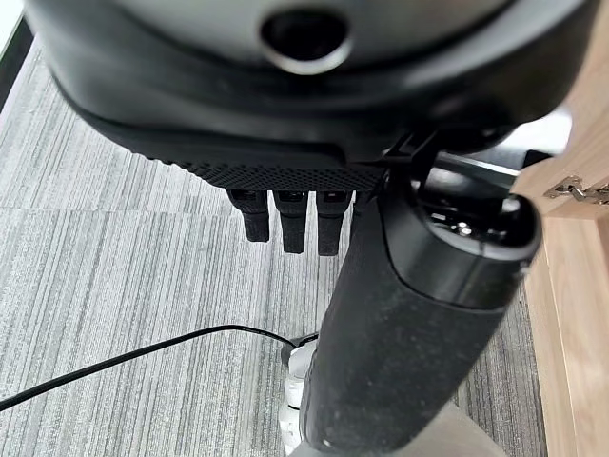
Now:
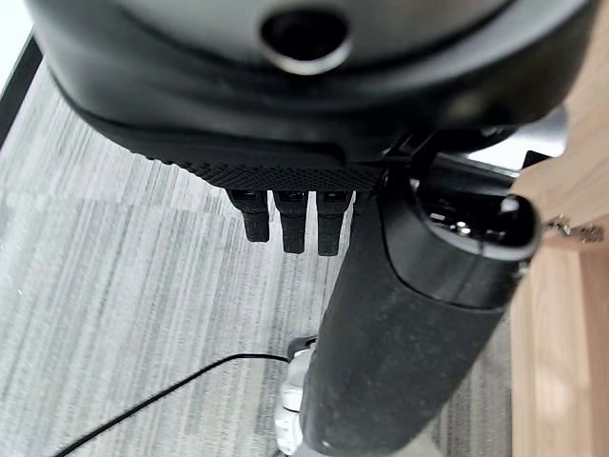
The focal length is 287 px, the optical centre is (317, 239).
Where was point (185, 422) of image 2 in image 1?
[174, 440]
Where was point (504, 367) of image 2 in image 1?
[527, 355]
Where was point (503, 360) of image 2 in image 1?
[525, 346]
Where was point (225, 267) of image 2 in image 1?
[209, 268]
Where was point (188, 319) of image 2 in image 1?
[172, 327]
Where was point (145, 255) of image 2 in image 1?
[123, 263]
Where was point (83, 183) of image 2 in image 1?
[58, 193]
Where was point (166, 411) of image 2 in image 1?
[153, 430]
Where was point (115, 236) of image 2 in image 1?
[92, 245]
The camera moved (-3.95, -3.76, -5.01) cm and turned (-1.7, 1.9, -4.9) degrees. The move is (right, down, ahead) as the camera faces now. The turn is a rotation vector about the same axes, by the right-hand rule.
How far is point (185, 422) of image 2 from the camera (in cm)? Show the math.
In image 1: (174, 440)
Lens distortion: small
Corrected for the turn = (174, 440) rotated by (1.7, -1.9, 4.9) degrees = (148, 418)
Shift in x = 148 - 185 = -37 px
Pixels from centre = 148 - 317 = -169 px
Depth = (focal length * move right - pixels from centre * move ahead) / shift = (287 * (-3.95) - (-169) * (-5.01)) / (-37) = (-1133.65 - 846.69) / (-37) = -1980.34 / (-37) = 53.5 cm
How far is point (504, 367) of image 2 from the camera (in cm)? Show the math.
In image 1: (527, 355)
Lens distortion: small
Corrected for the turn = (527, 355) rotated by (1.7, -1.9, 4.9) degrees = (500, 359)
Shift in y = 359 - 367 = -8 px, too small to triangulate
Depth by eye ~ 58.2 cm
